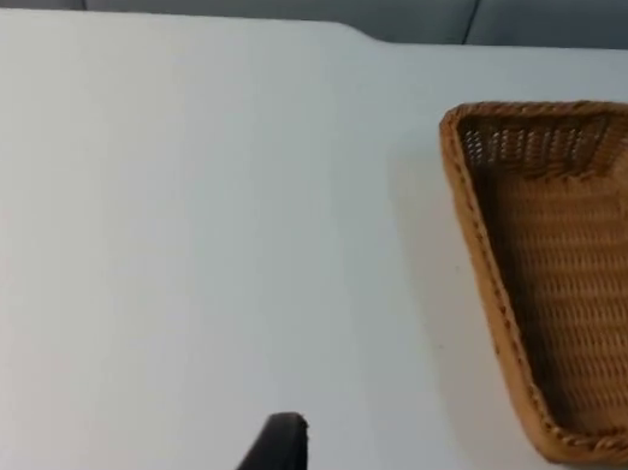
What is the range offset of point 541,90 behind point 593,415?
225 mm.
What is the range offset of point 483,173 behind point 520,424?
135 mm.
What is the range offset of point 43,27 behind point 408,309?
150 mm.
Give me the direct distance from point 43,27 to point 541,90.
475 mm.
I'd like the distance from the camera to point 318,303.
541 mm.
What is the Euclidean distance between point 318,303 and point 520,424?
165 mm.
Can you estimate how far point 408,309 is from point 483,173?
157 mm.
